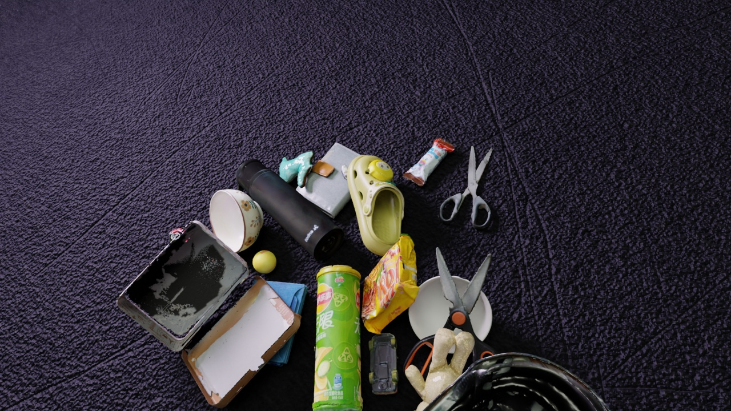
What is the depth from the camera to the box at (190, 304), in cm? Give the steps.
Opposite edges: (152, 261), (263, 366)
True size parallel to the image plane: about 24.3 cm
Size in pixels = sqrt((263 - 152)^2 + (366 - 261)^2) = 153 px
Focal length: about 520 px
Distance = focal length * true size / size in pixels = 520 * 24.3 / 153 = 82.6 cm
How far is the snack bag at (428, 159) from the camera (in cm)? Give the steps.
Opposite edges: (446, 141), (411, 181)
True size parallel to the image plane: about 9.5 cm
Size in pixels = sqrt((446 - 411)^2 + (181 - 141)^2) = 53 px
Distance = focal length * true size / size in pixels = 520 * 9.5 / 53 = 93.2 cm
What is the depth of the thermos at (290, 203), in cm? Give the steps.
Opposite edges: (240, 164), (336, 250)
True size parallel to the image plane: about 23.2 cm
Size in pixels = sqrt((336 - 240)^2 + (250 - 164)^2) = 129 px
Distance = focal length * true size / size in pixels = 520 * 23.2 / 129 = 93.5 cm
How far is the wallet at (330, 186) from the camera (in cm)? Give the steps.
Opposite edges: (357, 153), (315, 204)
True size parallel to the image plane: about 12.3 cm
Size in pixels = sqrt((357 - 315)^2 + (204 - 153)^2) = 66 px
Distance = focal length * true size / size in pixels = 520 * 12.3 / 66 = 96.9 cm
